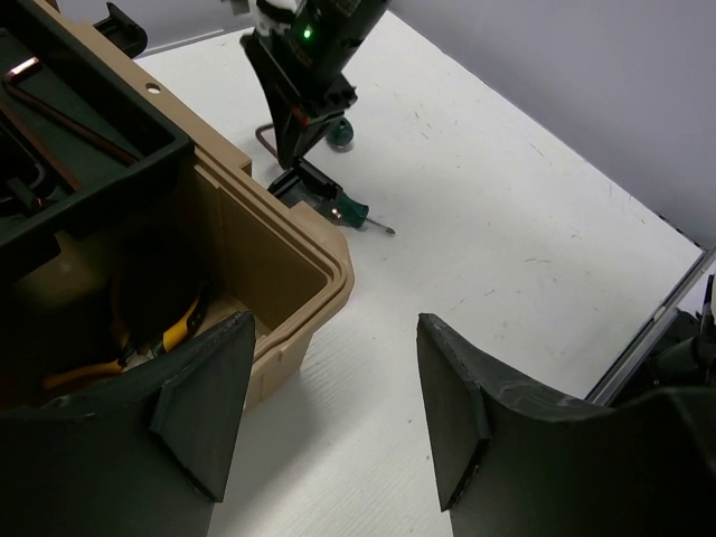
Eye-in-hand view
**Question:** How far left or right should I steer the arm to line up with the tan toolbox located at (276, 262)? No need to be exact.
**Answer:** Estimate: 48 millimeters to the left.

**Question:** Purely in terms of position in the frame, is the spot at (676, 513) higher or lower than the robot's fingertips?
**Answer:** The spot at (676, 513) is lower in the frame.

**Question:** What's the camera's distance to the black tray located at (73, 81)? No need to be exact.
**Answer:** 360 millimeters from the camera.

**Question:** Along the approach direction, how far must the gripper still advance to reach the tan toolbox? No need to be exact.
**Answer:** 125 millimeters or so.

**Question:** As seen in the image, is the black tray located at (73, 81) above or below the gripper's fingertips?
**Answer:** In the image, the black tray located at (73, 81) is above the gripper's fingertips.

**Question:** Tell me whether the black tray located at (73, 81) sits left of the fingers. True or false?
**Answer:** True.

